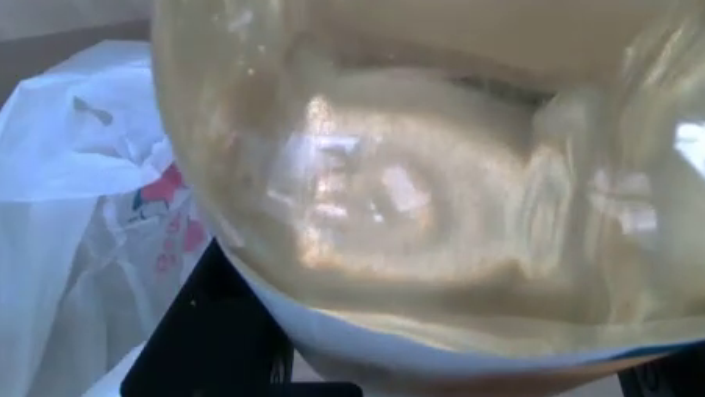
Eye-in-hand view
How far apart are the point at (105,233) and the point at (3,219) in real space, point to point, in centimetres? 7.0
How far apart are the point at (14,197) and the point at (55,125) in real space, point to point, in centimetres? 6.4
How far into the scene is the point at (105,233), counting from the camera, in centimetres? 44.4
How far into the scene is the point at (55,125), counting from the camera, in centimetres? 41.4
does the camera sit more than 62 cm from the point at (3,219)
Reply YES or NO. NO.
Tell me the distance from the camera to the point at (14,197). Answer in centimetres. 41.8
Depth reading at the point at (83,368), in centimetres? 40.8
